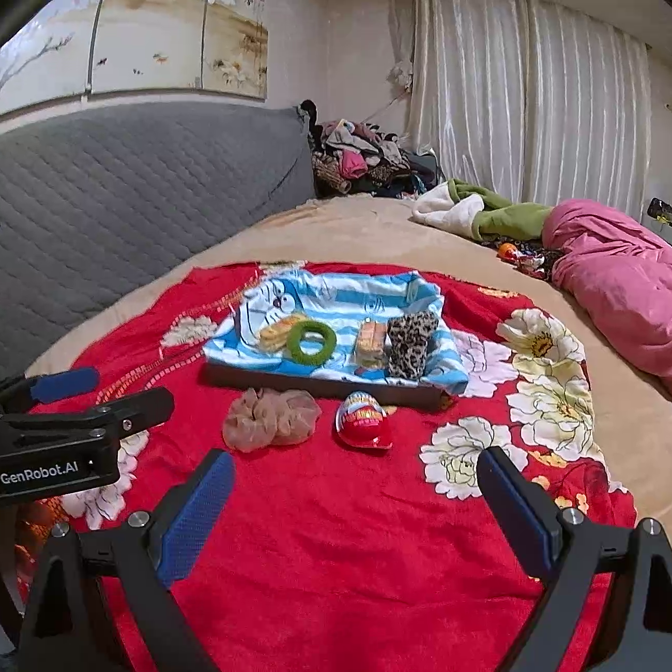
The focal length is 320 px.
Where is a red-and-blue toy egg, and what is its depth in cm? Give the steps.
Position in the image: (365, 419)
Edges: (361, 448), (367, 393)
Apparent size = √((367 − 361)² + (448 − 393)²) = 55 px
Physical size ≈ 5.8 cm
Distance = focal length × physical size ÷ apparent size = 320 × 5.8 ÷ 55 = 33.7 cm
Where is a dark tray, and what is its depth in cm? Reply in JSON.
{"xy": [309, 385], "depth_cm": 37.4}
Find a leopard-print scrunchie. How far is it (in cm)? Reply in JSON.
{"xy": [410, 341], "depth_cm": 38.5}
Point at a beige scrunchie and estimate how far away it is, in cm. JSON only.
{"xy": [271, 416], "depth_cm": 29.9}
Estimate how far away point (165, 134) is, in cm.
68.3
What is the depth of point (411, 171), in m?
1.816
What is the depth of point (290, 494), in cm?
26.3
